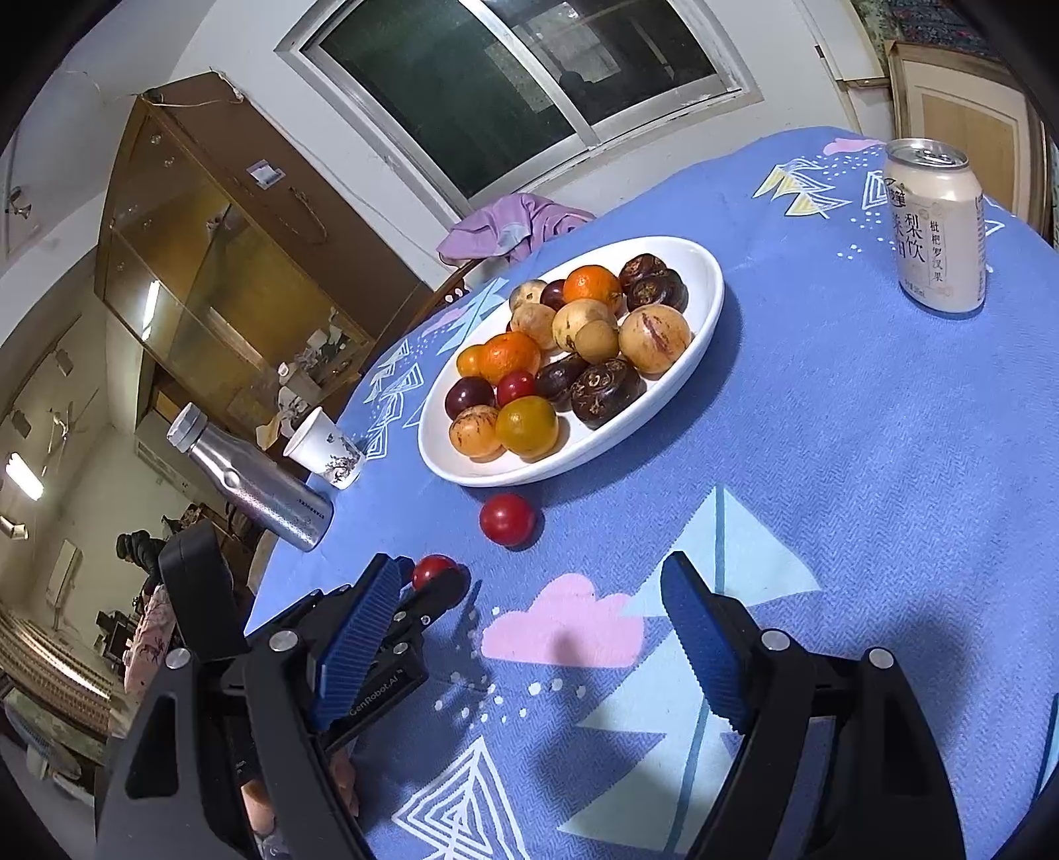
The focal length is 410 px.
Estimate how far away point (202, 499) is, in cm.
345.2
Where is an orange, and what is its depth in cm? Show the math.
Position in the image: (513, 350)
Opposite edges: (479, 365), (538, 347)
Span in pixels = sqrt((538 - 479)^2 + (365 - 347)^2) = 62 px
Physical span ≈ 4.8 cm
Distance from the camera = focal length * physical span / span in pixels = 410 * 4.8 / 62 = 31.7 cm
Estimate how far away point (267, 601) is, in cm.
40.1
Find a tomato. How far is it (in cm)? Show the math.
Position in the image: (509, 520)
Opposite edges: (482, 507), (532, 532)
Span in pixels = sqrt((532 - 482)^2 + (532 - 507)^2) = 56 px
Physical span ≈ 3.1 cm
Distance from the camera = focal length * physical span / span in pixels = 410 * 3.1 / 56 = 22.7 cm
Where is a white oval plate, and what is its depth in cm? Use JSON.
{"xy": [689, 258], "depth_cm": 25.8}
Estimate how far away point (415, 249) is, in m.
1.355
